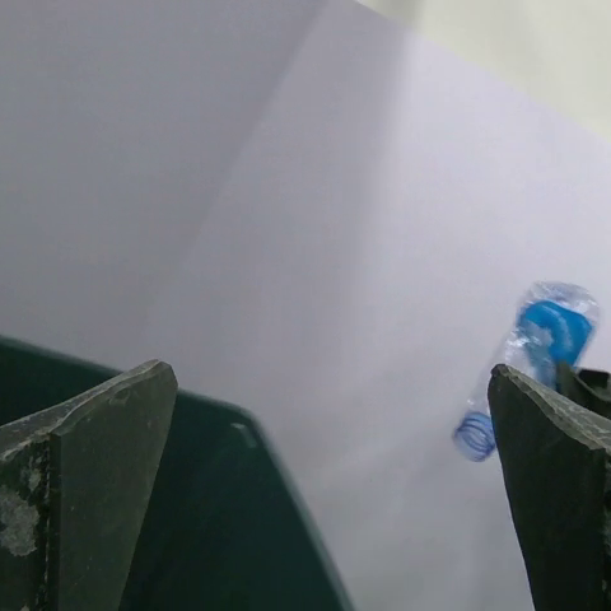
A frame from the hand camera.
**Question:** Between the bottle @ <556, 321> and the image centre, which has the larger pixel x-coordinate, the object or the centre?
**Answer:** the object

**Question:** Should a hand pushing the bottle @ <556, 321> toward the gripper rest on its right side, camera's view?
**Answer:** yes

